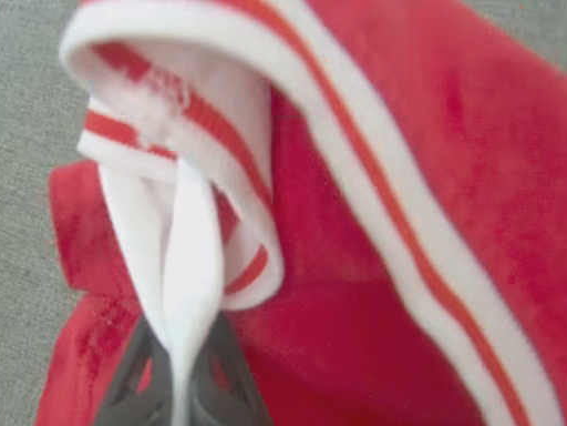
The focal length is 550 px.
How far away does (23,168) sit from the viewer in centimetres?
18.4

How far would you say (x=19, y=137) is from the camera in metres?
0.189

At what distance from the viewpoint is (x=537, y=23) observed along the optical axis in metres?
0.161

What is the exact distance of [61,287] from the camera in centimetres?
16.4

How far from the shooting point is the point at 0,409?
157 mm

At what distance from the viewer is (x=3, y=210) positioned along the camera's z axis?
18.0 cm

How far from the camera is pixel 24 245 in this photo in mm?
173

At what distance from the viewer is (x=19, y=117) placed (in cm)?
19.2
